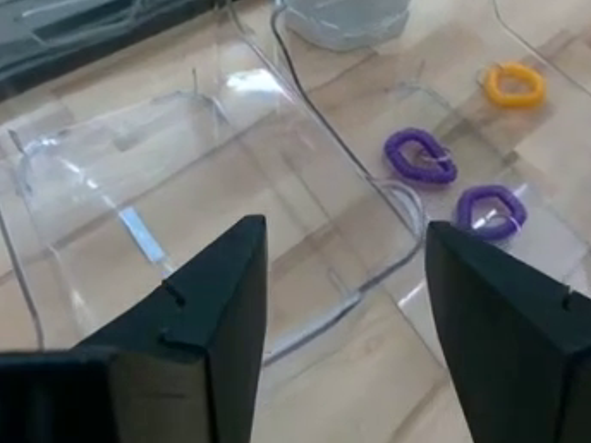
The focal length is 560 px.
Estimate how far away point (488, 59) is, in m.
0.499
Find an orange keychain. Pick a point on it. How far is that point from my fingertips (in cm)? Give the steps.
Where the fingertips would meet: at (355, 243), depth ≈ 11.0 cm
Orange keychain: at (514, 100), depth ≈ 45.7 cm
Forward = object depth - fingertip depth = 45.7 - 11.0 = 34.7 cm
Right of the fingertips ≈ 16.3 cm
Down from the fingertips ≈ -5.7 cm
Straight-line distance = √(forward² + right² + down²) = √(34.7² + 16.3² + (-5.7)²) = 38.8 cm
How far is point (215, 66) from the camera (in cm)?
45.7
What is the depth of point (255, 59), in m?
0.468
